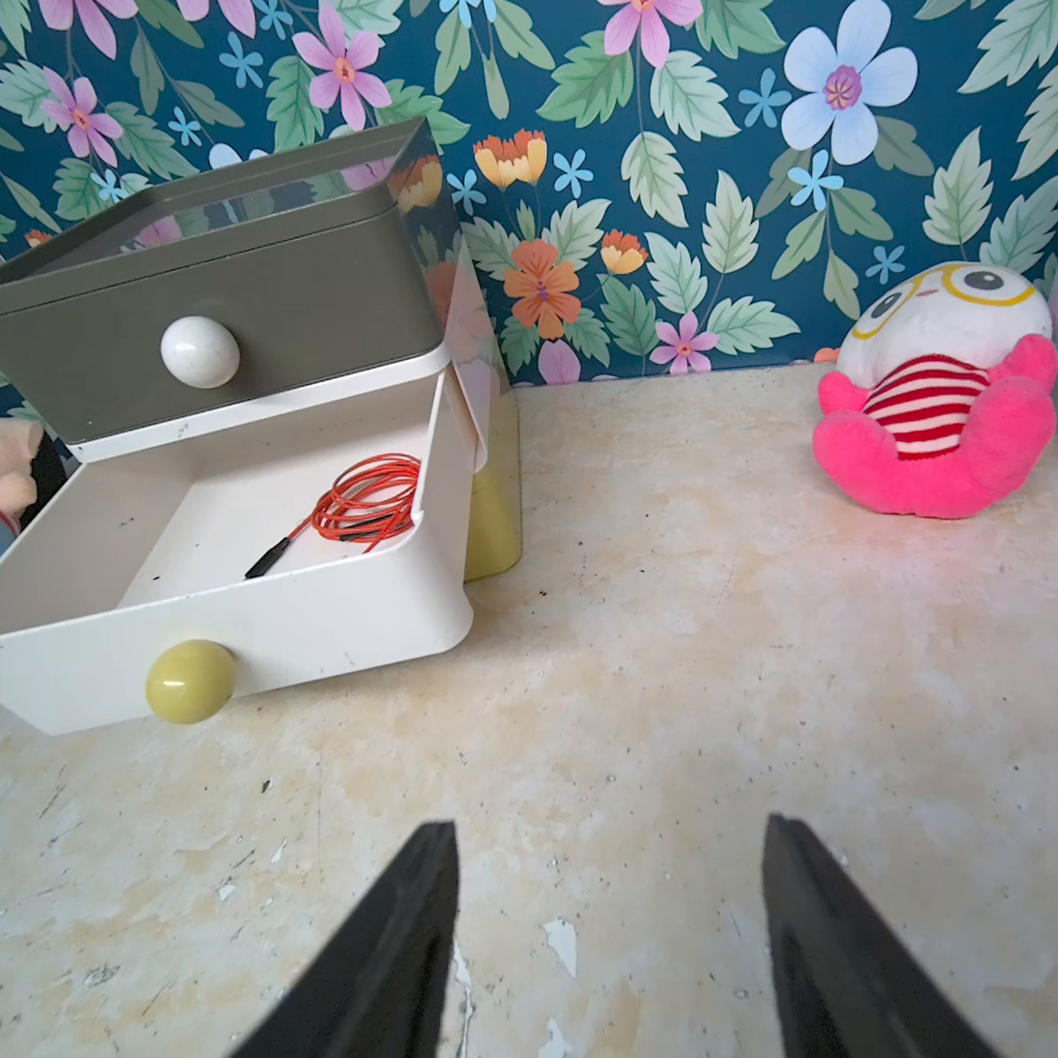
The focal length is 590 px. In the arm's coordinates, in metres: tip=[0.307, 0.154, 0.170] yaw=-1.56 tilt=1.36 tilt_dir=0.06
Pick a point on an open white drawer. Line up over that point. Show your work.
Open white drawer: at (303, 633)
Where the gripper would land: below the image
Error right in the image ≈ -0.128 m
Error up in the image ≈ 0.109 m
Image right, in the arm's axes = (cos(yaw), sin(yaw)) = (cos(-1.56), sin(-1.56)) = (0.011, -1.000)
Image up, in the arm's axes = (-sin(yaw), cos(yaw)) = (1.000, 0.011)
Move = error right · image right + error up · image up = -0.128 · (0.011, -1.000) + 0.109 · (1.000, 0.011) = (0.108, 0.129) m
Target = tip + move = (0.307, 0.154) + (0.108, 0.129) = (0.415, 0.283) m
Distance to move = √(0.108² + 0.129²) = 0.168 m
Lined up before moving (within 0.02 m)? 0.168 ≥ 0.02, so no
